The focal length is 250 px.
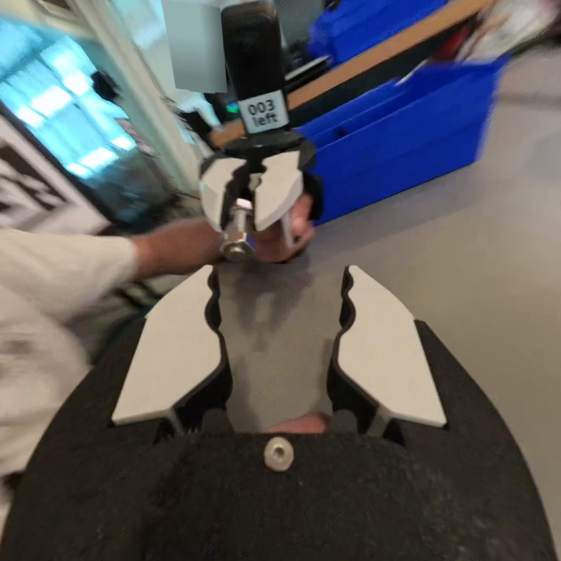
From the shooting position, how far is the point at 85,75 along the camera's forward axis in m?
3.69

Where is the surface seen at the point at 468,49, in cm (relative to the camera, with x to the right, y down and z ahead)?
(69.5, -85.2, 91.8)

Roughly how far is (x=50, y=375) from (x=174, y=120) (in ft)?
17.63

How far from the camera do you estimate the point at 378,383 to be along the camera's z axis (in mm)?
67

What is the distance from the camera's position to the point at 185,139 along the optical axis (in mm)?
4662

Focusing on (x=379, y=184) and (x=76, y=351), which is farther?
(x=76, y=351)

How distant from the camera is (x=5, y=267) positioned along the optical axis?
32.6 cm

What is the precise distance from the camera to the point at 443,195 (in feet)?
1.01

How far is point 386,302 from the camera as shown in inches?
3.83

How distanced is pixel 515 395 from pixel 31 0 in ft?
16.45

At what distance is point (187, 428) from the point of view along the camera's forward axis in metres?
0.07

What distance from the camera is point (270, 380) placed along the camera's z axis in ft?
0.70

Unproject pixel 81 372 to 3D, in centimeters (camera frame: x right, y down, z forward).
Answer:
(-30.5, 14.2, 37.6)

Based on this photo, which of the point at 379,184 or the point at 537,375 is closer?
the point at 537,375

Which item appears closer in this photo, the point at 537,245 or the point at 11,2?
the point at 537,245

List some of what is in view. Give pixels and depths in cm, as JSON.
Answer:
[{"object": "nut", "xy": [237, 243], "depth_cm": 12.8}, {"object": "bolt", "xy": [241, 217], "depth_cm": 13.9}]

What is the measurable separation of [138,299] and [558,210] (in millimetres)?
841

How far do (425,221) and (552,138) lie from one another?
0.645 feet
